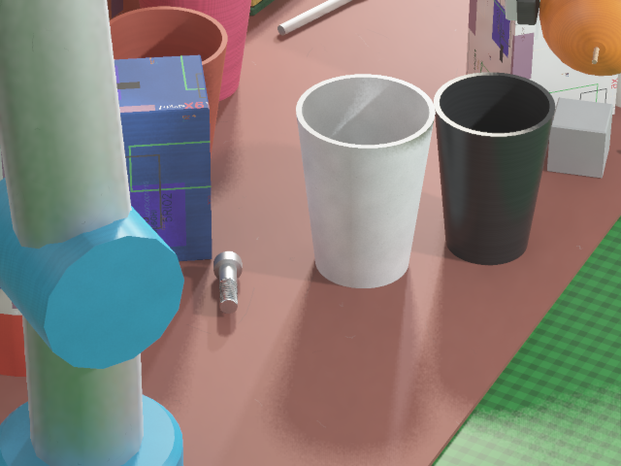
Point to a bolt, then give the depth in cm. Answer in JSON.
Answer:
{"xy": [227, 279], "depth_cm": 139.2}

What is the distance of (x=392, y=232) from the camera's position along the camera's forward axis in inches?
54.55

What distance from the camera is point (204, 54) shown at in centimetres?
149.0

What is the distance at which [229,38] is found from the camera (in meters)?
1.536

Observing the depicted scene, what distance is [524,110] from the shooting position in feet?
4.657

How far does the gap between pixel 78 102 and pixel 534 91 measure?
378mm

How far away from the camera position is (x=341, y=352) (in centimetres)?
135.9

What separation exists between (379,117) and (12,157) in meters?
0.329

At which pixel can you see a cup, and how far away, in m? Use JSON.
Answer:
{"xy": [364, 179], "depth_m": 1.355}

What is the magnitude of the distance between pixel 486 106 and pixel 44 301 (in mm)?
371

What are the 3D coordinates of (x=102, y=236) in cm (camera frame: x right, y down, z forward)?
(-9.2, 0.2, 114.1)

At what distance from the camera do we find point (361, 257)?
1392 mm

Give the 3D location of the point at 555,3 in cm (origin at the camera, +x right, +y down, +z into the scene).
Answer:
(12.0, -11.2, 126.5)

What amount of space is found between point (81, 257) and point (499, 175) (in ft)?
1.060

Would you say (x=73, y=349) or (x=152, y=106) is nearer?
(x=73, y=349)

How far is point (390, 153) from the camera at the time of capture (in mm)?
1347

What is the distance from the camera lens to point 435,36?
5.346ft

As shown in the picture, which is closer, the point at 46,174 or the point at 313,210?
the point at 46,174
